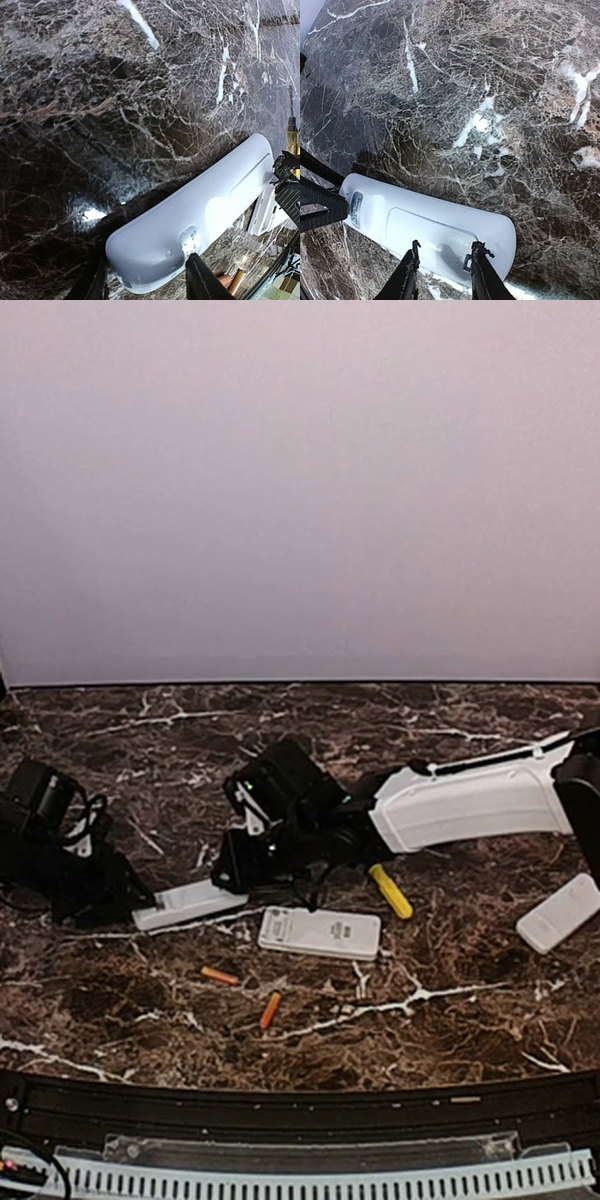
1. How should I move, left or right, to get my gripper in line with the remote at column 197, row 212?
right
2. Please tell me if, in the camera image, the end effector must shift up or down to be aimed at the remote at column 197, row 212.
up
